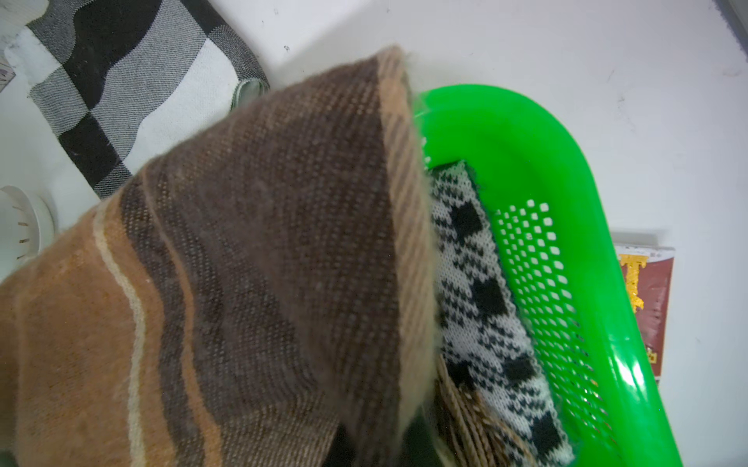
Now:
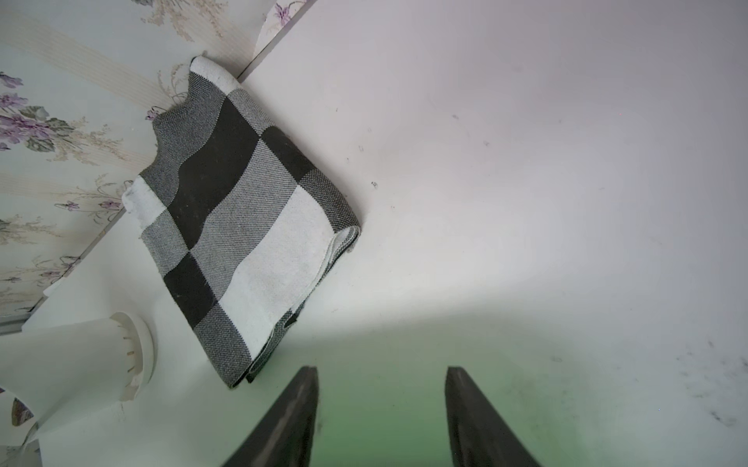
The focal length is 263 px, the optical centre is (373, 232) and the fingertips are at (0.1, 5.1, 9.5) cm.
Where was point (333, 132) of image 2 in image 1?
out of view
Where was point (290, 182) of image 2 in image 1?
[200, 35]
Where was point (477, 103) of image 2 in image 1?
out of view
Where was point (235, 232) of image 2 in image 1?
[140, 88]
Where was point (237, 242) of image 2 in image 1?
[143, 98]
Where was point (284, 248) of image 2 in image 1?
[191, 104]
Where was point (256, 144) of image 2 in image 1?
out of view
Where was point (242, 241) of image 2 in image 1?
[148, 98]
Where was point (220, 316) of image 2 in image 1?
[123, 175]
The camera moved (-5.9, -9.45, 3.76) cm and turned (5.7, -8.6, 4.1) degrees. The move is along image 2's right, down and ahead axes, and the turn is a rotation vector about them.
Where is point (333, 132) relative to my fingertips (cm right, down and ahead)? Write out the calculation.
Same point in image 1: out of view, so can't triangulate
Estimated depth ≈ 26.9 cm
Right of the camera ≈ -4.1 cm
Down from the camera ≈ -9.6 cm
Offset = (right, down, depth) − fingertips = (-4.1, -9.6, 26.9) − (0.1, 5.1, 9.5) = (-4.2, -14.7, 17.4) cm
Would the fingertips close on that exact spot? no
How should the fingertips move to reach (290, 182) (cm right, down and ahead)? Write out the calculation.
Same point in image 1: (200, 35)
Lens distortion: small, but non-square pixels can throw off triangulation
Estimated depth ≈ 25.7 cm
Right of the camera ≈ -8.1 cm
Down from the camera ≈ -4.6 cm
Offset = (right, down, depth) − fingertips = (-8.1, -4.6, 25.7) − (0.1, 5.1, 9.5) = (-8.2, -9.7, 16.2) cm
Would the fingertips close on that exact spot? no
